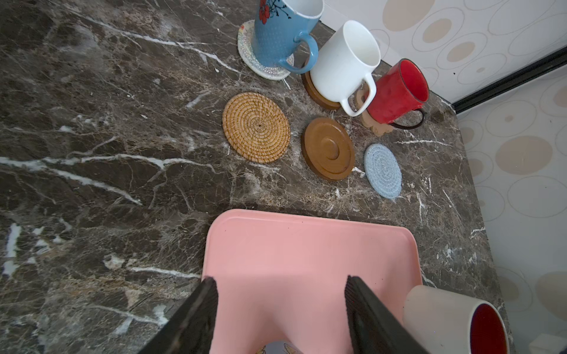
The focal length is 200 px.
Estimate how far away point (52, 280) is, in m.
0.17
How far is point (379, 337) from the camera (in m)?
0.07
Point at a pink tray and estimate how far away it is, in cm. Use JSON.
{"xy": [280, 261], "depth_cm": 26.4}
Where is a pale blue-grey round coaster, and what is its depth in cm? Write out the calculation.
Position in the image: (382, 171)
Edge pixels: (372, 145), (394, 198)
Size in the image = √((394 - 372)² + (198 - 145)²) = 57 px
Actual size ≈ 10.9 cm
Distance from the camera = focal length · actual size / size in the image = 200 · 10.9 / 57 = 38.2 cm
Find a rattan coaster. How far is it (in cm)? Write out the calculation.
Position in the image: (255, 121)
Edge pixels: (234, 96), (277, 158)
Size in the image = √((277 - 234)² + (158 - 96)²) = 75 px
Actual size ≈ 10.7 cm
Distance from the camera = focal length · actual size / size in the image = 200 · 10.7 / 75 = 28.5 cm
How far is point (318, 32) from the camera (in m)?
0.43
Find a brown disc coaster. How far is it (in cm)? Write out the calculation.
Position in the image: (327, 149)
Edge pixels: (311, 121), (344, 178)
Size in the image = √((344 - 311)² + (178 - 121)²) = 66 px
Actual size ≈ 10.7 cm
Distance from the camera = focal length · actual size / size in the image = 200 · 10.7 / 66 = 32.4 cm
